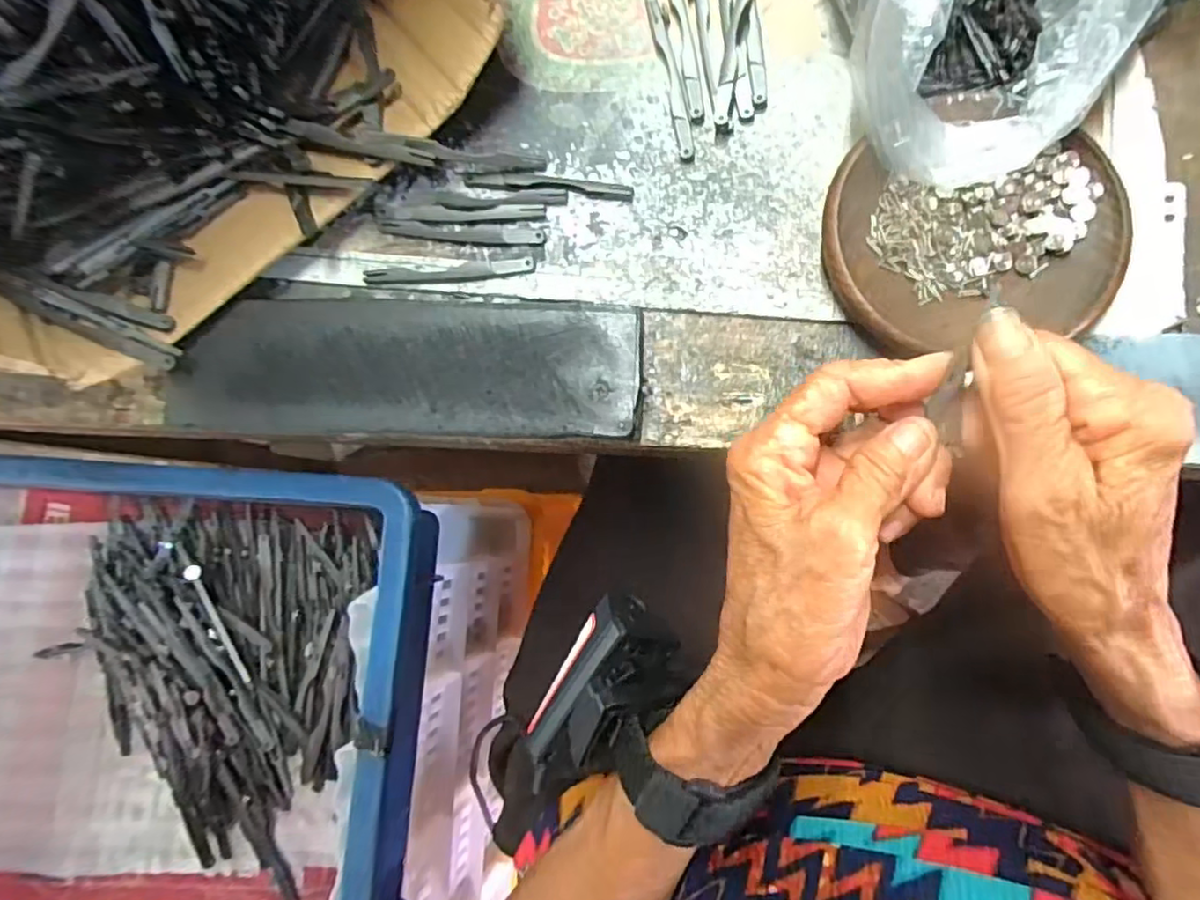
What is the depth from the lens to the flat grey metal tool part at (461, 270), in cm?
29.4
